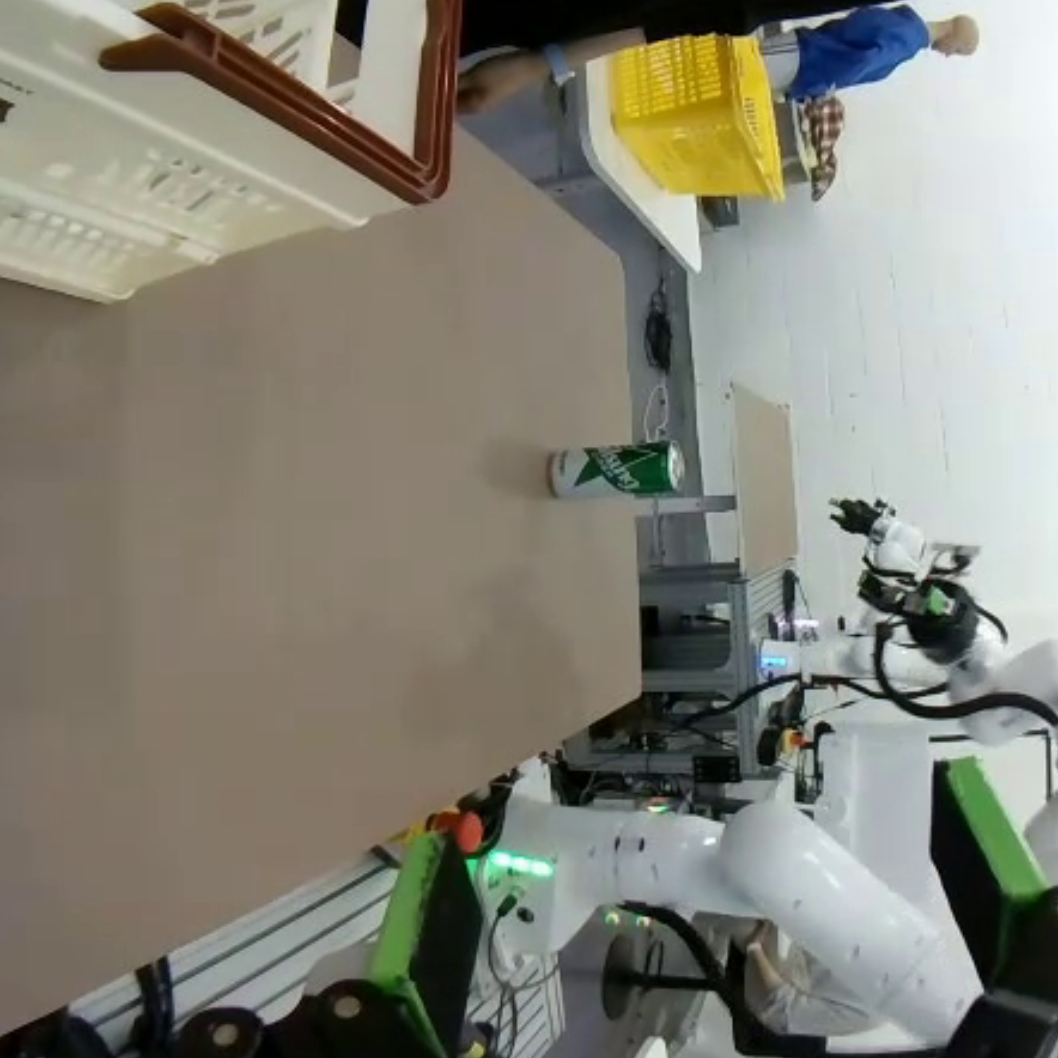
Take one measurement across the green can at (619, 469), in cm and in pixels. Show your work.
Real size: about 14.0 cm
Opposite edges: (549, 473), (683, 466)
Size in the image = sqrt((683 - 549)^2 + (473 - 466)^2) = 134 px
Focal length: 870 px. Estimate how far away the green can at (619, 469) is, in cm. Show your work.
Distance from the camera = focal length * real size / size in the image = 870 * 14.0 / 134 = 90.9 cm
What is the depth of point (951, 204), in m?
4.241
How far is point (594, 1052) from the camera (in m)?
3.097
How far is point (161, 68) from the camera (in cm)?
18.8
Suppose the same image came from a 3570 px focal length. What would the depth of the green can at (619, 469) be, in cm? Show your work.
Distance from the camera = focal length * real size / size in the image = 3570 * 14.0 / 134 = 373.0 cm
